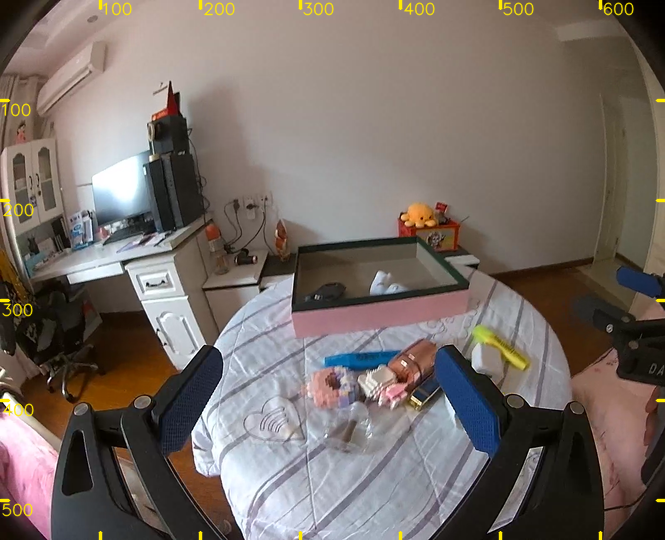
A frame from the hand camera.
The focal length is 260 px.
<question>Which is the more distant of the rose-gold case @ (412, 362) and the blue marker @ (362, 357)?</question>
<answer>The blue marker</answer>
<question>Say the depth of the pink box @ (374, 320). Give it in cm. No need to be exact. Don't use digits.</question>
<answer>Thirty-seven centimetres</answer>
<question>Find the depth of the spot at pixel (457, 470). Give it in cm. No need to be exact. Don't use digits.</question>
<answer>Sixteen centimetres</answer>
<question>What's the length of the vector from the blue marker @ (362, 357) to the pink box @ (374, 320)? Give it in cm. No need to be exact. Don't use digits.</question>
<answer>Eight centimetres</answer>
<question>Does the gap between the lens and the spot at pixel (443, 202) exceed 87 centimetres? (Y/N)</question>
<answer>Y</answer>
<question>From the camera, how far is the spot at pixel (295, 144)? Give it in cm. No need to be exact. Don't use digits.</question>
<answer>One hundred twenty-six centimetres</answer>
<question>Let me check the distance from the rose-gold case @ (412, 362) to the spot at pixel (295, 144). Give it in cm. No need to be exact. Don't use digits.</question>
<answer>One hundred thirty centimetres</answer>
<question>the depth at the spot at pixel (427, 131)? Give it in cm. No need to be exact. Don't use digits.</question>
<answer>One hundred twenty-six centimetres</answer>
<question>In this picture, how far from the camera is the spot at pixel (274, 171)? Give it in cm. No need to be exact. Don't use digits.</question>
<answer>One hundred thirty-one centimetres</answer>
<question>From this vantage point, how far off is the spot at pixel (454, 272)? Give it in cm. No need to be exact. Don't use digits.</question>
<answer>Forty centimetres</answer>
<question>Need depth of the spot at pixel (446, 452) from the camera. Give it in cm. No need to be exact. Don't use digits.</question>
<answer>Eighteen centimetres</answer>
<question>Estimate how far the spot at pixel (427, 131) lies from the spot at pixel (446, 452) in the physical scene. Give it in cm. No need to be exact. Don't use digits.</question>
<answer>One hundred fifty-five centimetres</answer>
